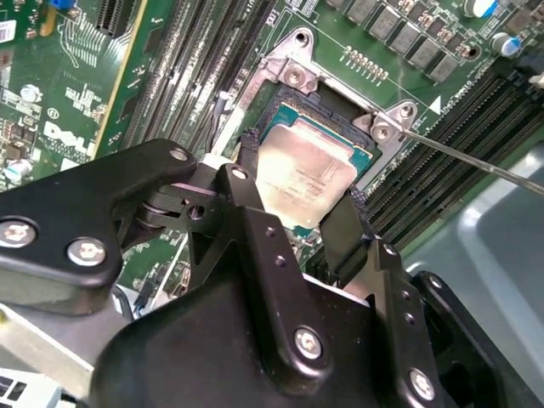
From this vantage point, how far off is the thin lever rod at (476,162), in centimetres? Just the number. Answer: 10.9
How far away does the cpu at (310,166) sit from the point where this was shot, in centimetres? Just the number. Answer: 14.1
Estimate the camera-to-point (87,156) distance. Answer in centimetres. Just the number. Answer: 17.1
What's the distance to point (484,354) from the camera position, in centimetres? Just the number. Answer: 8.8
